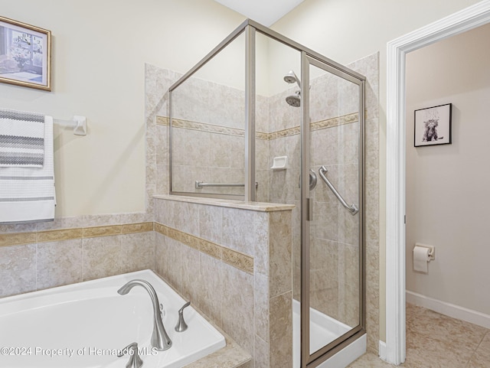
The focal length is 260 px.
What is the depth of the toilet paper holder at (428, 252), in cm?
239.8
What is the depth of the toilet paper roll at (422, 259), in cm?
241.0
